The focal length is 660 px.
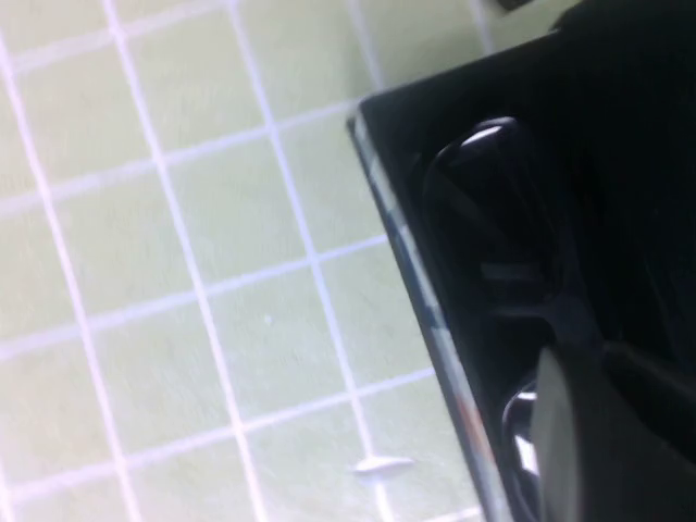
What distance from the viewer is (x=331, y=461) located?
229 mm

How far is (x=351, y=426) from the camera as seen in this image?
0.23 metres

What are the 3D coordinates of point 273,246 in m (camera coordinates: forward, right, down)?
(0.230, -0.025, -0.010)

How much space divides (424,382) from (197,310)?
0.272 feet

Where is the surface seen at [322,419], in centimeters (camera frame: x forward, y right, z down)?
(22.9, -0.8, 5.0)

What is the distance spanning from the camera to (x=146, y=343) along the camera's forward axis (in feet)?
0.76

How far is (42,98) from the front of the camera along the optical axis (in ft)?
0.80

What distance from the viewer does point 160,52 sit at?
0.25m

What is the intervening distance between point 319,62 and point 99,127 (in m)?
0.08

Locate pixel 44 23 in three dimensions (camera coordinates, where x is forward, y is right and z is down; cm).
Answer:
(24.8, -11.3, -9.4)

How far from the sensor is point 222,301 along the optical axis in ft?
0.75

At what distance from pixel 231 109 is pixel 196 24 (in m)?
0.04

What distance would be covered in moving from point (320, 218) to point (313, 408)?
0.07 meters

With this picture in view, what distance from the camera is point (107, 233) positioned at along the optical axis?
237mm

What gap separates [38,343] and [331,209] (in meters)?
0.11

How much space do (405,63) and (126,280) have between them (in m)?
0.13

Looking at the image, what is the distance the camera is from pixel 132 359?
0.23m

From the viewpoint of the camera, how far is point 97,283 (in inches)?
9.25
